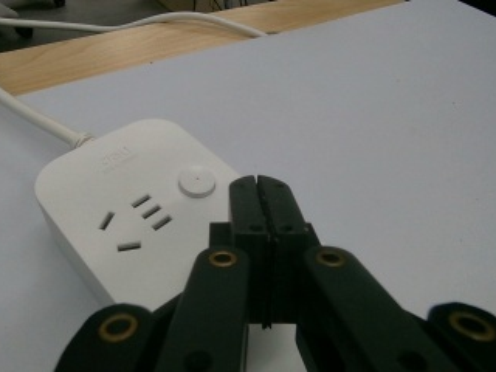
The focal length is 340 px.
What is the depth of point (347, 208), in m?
0.17
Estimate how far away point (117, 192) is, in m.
0.12
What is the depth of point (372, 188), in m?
0.19
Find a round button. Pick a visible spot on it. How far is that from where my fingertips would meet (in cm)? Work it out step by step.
Where the fingertips would meet: pixel (250, 208), depth: about 11.4 cm
Round button: pixel (196, 175), depth: about 13.2 cm
Ahead = object depth - fingertip depth = 13.2 - 11.4 = 1.8 cm
Right of the fingertips: about -2.0 cm
Down from the fingertips: about -1.2 cm
Straight-line distance = sqrt(ahead^2 + right^2 + down^2) = sqrt(1.8^2 + (-2.0)^2 + (-1.2)^2) = 2.9 cm
